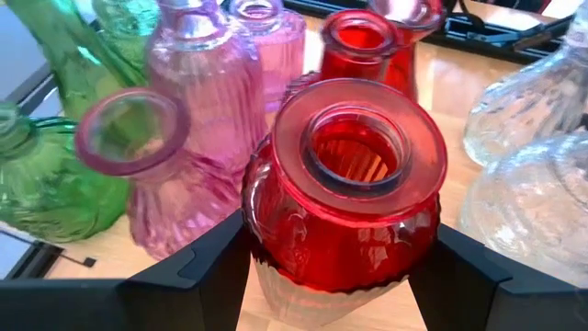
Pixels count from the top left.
How far away does the surface at [28, 154] sit from the point where this was shot, in cm? Digits only.
Answer:
14.7
Can you tell if the red vase @ [344, 192] is more than 4 centimeters away from the camera?
Answer:
Yes
What depth would a depth sensor at the camera report for the surface at [225, 259], in cm? Digits only.
Answer:
7.1
From the camera's point of view, which is nearer: the pink vase @ [175, 175] or the surface at [214, 136]?
Answer:
pink vase @ [175, 175]
For the log: distance between the red vase @ [344, 192] and the surface at [214, 136], in cm? Digits only.
Answer:
12.1
